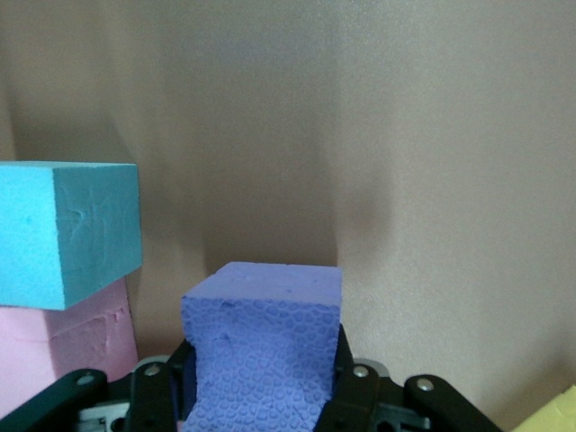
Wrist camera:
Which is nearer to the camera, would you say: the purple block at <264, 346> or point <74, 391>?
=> point <74, 391>
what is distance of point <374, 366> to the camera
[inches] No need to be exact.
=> 5 in
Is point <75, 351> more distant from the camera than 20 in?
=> no
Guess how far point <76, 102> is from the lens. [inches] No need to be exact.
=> 7 in
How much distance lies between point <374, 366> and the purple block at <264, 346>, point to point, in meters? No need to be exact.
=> 0.04 m
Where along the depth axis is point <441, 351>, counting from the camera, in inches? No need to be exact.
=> 8 in
